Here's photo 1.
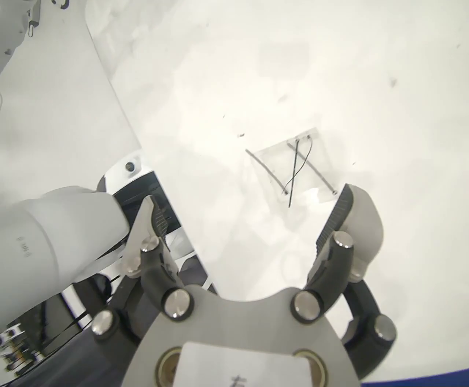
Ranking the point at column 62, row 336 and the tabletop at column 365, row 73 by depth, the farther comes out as the point at column 62, row 336.
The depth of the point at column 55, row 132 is 63.8 inches.
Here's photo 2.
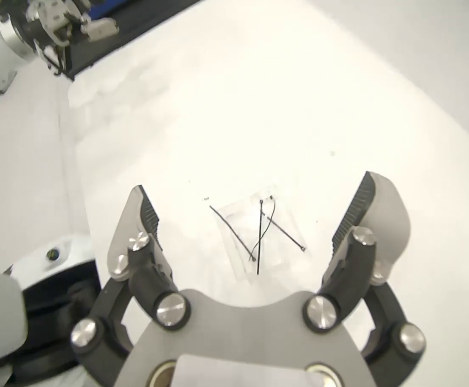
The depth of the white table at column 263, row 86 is 14.3 inches.
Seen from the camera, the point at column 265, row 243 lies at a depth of 11.2 inches.
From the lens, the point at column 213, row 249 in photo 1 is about 13.2 inches away.
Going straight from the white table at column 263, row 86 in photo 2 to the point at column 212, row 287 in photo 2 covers 13.7 inches.
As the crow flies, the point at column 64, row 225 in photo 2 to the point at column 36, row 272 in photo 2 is 23.2 inches.
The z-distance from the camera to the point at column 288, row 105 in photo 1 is 9.5 inches.
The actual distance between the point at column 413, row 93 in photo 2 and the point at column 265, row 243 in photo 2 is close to 13.0 inches.
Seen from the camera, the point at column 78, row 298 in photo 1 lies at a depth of 52.1 inches.
